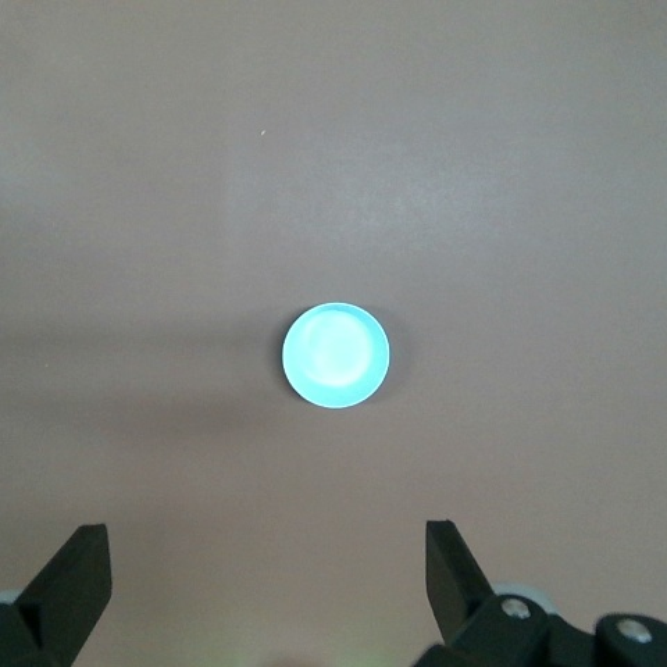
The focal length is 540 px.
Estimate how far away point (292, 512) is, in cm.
66.9
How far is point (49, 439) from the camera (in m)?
0.657
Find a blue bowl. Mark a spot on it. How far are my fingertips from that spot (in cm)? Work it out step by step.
Where the fingertips would meet: at (268, 531), depth ≈ 16.4 cm
Blue bowl: at (335, 353), depth ≈ 63.1 cm
Ahead = object depth - fingertip depth = 63.1 - 16.4 = 46.7 cm
Right of the fingertips ≈ 4.8 cm
Down from the fingertips ≈ -3.9 cm
Distance = sqrt(ahead^2 + right^2 + down^2) = sqrt(46.7^2 + 4.8^2 + (-3.9)^2) = 47.1 cm
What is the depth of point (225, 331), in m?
0.635
